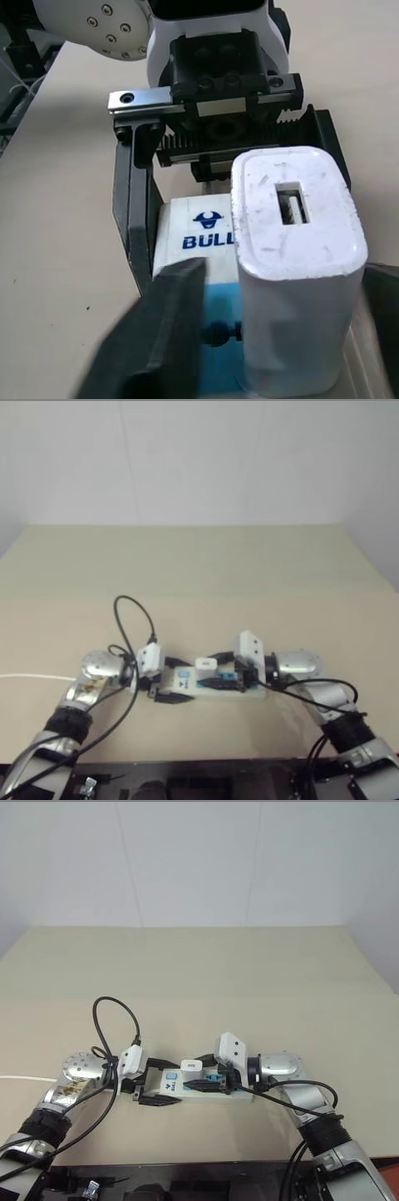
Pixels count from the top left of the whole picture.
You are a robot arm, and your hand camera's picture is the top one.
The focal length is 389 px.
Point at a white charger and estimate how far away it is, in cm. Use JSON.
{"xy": [298, 265], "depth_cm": 8.1}
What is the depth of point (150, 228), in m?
0.136
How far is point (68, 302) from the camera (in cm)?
15.6
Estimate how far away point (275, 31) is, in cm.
16.8
